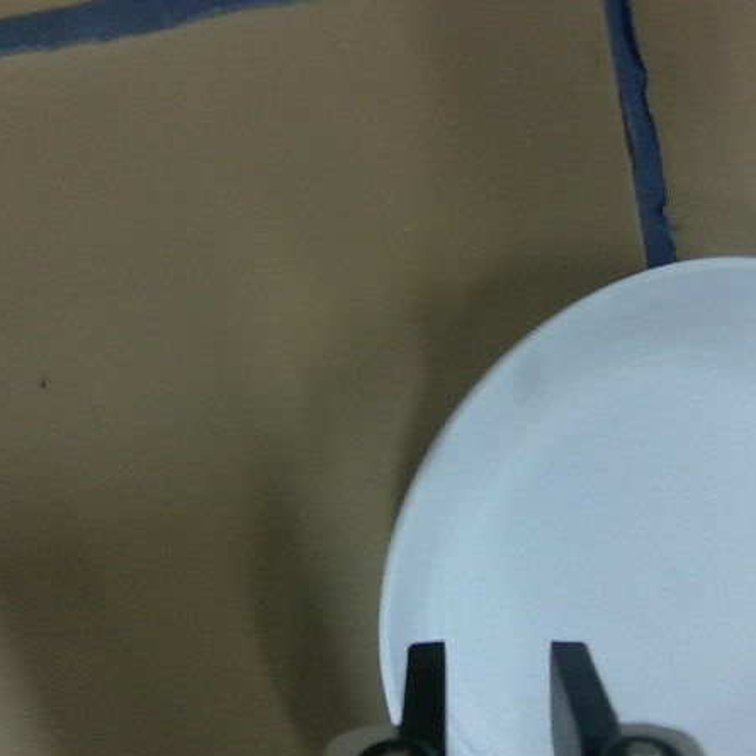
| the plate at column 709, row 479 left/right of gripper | right |
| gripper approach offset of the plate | 4 inches |
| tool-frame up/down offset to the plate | up: 1 inch |
